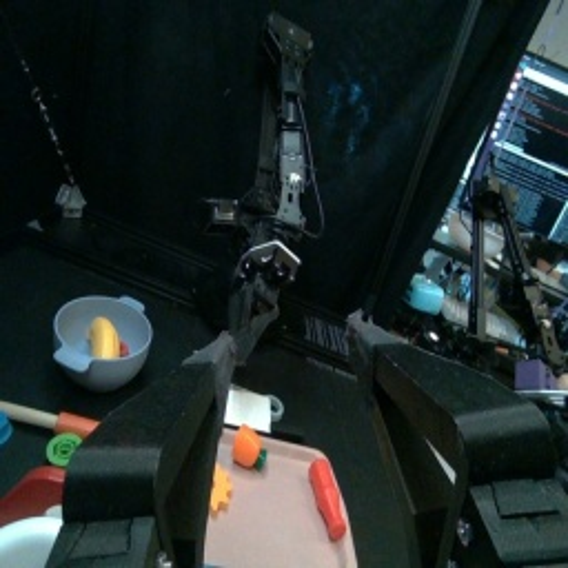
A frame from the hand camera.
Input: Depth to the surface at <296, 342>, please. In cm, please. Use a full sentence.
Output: Relative to the camera, the surface at <296, 342> sits at a depth of 68.5 cm.
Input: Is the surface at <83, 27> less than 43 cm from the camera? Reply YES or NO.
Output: NO
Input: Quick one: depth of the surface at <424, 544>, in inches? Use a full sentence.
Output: The camera is separated from the surface at <424, 544> by 3.9 in.
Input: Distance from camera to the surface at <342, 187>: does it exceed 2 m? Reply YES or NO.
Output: NO
